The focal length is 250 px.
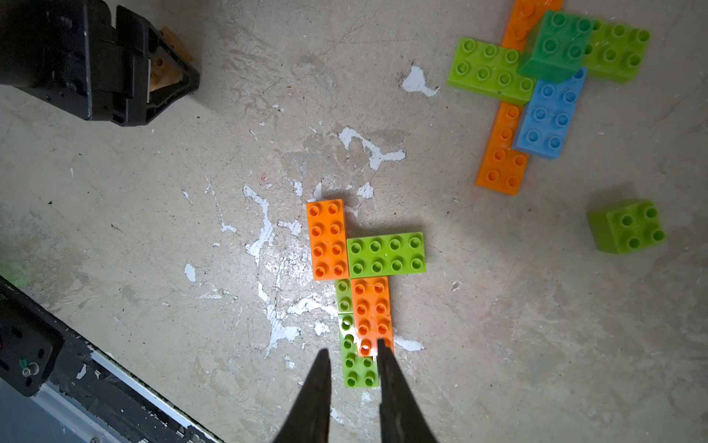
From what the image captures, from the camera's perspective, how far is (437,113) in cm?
21.5

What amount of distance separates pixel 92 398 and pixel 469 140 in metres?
0.460

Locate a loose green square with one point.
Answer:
(627, 226)

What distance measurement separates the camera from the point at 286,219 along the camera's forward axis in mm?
236

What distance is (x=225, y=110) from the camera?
0.237 meters

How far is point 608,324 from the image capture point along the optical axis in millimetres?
207

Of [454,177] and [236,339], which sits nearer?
[454,177]

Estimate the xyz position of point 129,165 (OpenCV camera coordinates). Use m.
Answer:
(-0.227, -0.052, 0.252)

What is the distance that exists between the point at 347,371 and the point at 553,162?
0.242 meters

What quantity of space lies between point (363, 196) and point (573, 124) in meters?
0.181

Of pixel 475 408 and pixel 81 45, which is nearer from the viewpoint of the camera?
pixel 81 45

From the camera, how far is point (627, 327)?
206 mm

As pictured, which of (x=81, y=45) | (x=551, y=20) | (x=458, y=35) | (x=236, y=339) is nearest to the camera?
(x=81, y=45)

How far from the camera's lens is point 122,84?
0.552ft

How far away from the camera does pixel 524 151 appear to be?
19.4 centimetres

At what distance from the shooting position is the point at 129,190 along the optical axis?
254 millimetres

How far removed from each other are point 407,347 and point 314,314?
9.1cm

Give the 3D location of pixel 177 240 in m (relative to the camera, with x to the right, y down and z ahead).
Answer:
(-0.176, 0.018, 0.250)
